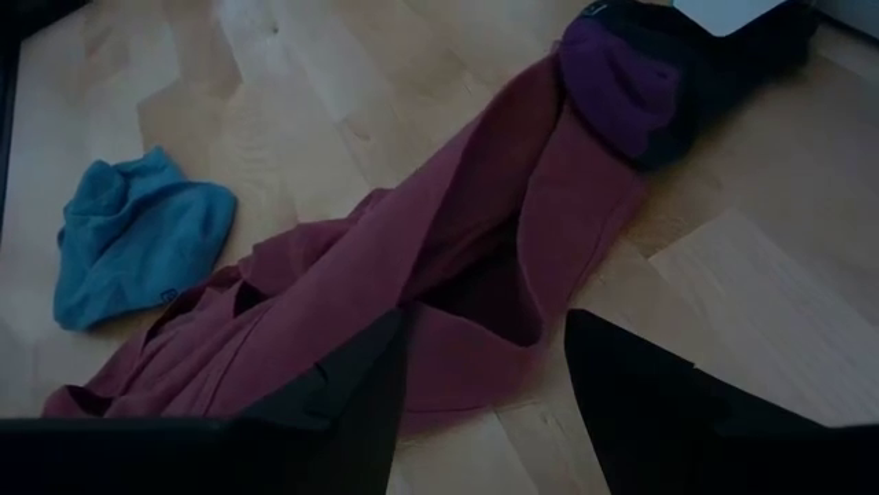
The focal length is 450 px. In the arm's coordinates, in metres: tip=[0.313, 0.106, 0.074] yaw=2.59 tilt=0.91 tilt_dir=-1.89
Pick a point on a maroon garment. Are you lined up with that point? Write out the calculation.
Maroon garment: at (471, 246)
Going straight down, the gripper lands at: (524, 385)
Error right in the image ≈ -0.011 m
Error up in the image ≈ 0.045 m
Image right, in the arm's axes = (cos(yaw), sin(yaw)) = (cos(2.59), sin(2.59)) = (-0.852, 0.524)
Image up, in the arm's axes = (-sin(yaw), cos(yaw)) = (-0.524, -0.852)
Move = error right × image right + error up × image up = -0.011 × (-0.852, 0.524) + 0.045 × (-0.524, -0.852) = (-0.014, -0.044) m
New position = tip + move = (0.313, 0.106) + (-0.014, -0.044) = (0.299, 0.062) m
Distance to move = √((-0.014)² + (-0.044)²) = 0.046 m
Lined up (within 0.02 m)? 0.046 ≥ 0.02, so no
